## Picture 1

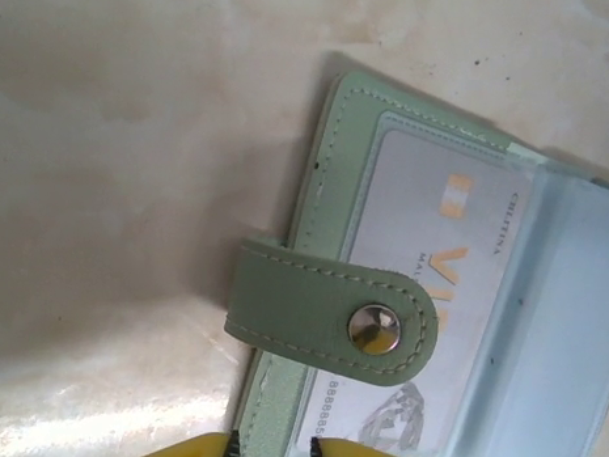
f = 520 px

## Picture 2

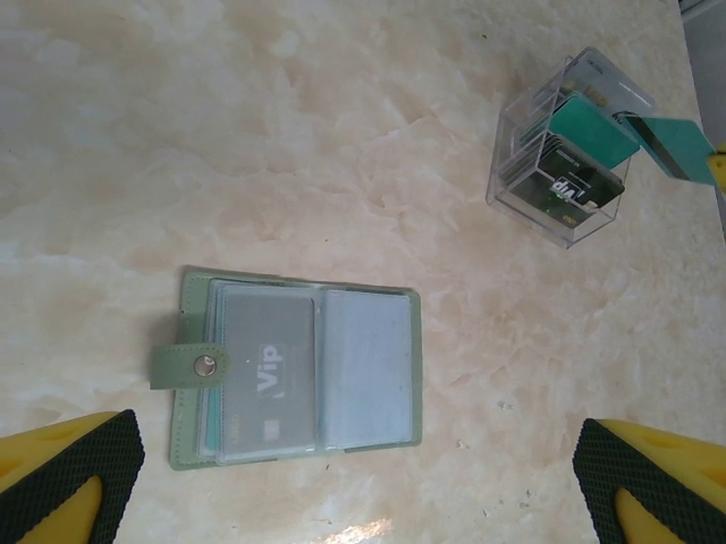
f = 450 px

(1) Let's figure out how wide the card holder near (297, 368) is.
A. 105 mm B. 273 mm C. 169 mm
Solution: A
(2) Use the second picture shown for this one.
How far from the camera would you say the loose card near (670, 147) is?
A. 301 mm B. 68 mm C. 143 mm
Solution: A
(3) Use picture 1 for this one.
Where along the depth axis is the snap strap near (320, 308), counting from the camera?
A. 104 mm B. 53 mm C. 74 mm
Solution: A
